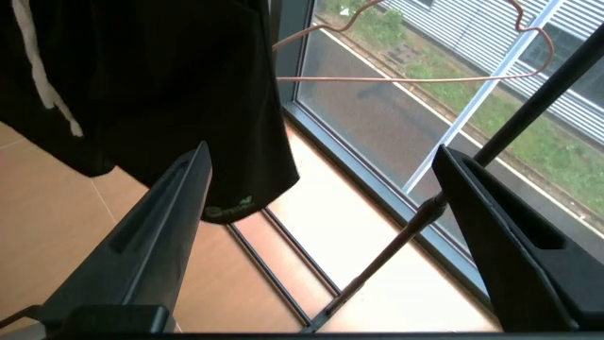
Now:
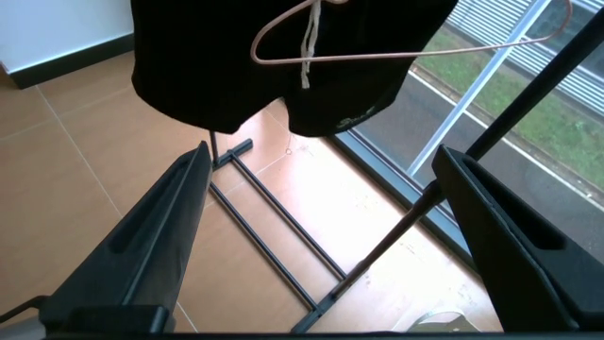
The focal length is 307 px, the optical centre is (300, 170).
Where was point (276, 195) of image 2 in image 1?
[273, 209]
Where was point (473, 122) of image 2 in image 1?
[468, 141]
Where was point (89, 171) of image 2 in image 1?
[88, 180]
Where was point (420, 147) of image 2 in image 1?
[416, 165]
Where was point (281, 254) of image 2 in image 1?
[277, 268]
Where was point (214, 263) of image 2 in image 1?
[209, 277]
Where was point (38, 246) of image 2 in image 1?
[33, 255]
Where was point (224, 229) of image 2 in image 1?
[220, 242]
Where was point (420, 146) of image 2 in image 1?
[416, 164]
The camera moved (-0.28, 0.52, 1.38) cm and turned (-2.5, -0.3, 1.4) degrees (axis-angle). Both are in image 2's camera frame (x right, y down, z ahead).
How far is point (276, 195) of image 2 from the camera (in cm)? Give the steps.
Same point in image 1: (273, 209)
Lens distortion: small
With the camera's turn undone = (273, 209) rotated by (2.5, 0.3, -1.4) degrees = (276, 196)
Disparity in y = 196 - 195 = 1 px, too small to triangulate
Estimated depth: about 131.4 cm
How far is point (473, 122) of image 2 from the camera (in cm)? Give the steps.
Same point in image 1: (468, 141)
Lens distortion: small
With the camera's turn undone = (468, 141) rotated by (2.5, 0.3, -1.4) degrees = (470, 123)
Disparity in x = 470 - 473 = -3 px, too small to triangulate
Estimated depth: about 104.8 cm
